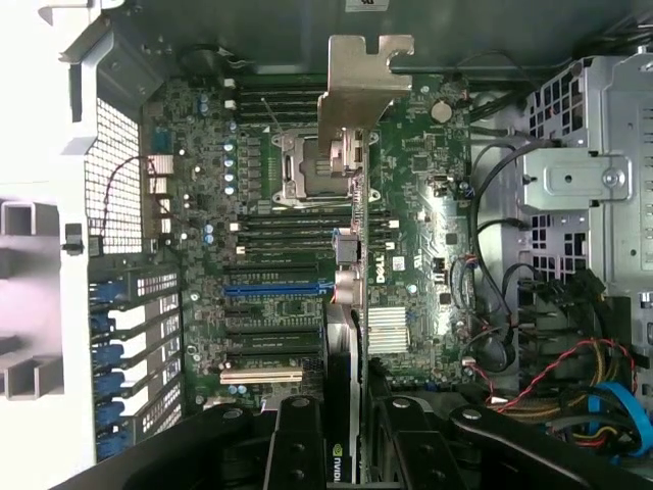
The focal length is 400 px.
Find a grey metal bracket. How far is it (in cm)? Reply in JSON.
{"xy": [563, 178], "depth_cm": 31.3}
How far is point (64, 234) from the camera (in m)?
0.24
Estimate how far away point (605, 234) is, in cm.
31.6
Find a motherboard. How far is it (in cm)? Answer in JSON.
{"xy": [257, 211], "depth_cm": 38.7}
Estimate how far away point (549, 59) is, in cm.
37.3
